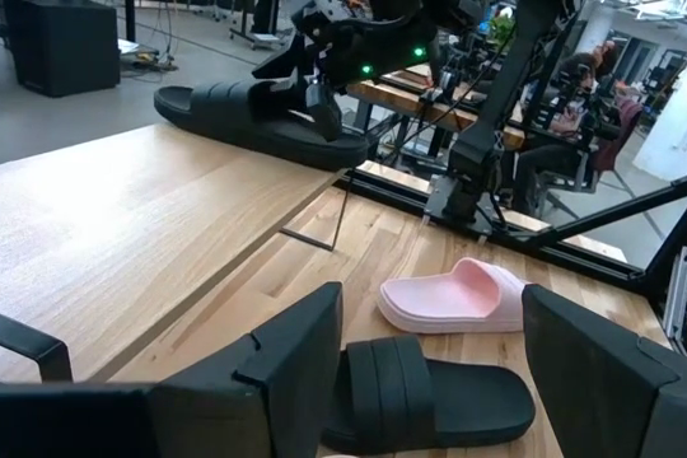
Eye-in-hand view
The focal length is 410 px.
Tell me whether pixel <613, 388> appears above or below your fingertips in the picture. Below
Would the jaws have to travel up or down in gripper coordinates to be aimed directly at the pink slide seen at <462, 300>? Down
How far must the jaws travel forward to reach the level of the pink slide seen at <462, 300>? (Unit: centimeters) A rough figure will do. Approx. 37cm
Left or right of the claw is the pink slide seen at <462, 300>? Right
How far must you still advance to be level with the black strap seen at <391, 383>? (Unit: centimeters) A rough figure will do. Approx. 19cm
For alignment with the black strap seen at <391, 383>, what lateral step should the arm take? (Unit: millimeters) 19mm to the left
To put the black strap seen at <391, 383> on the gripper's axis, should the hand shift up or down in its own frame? Down
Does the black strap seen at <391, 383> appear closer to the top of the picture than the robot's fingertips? No
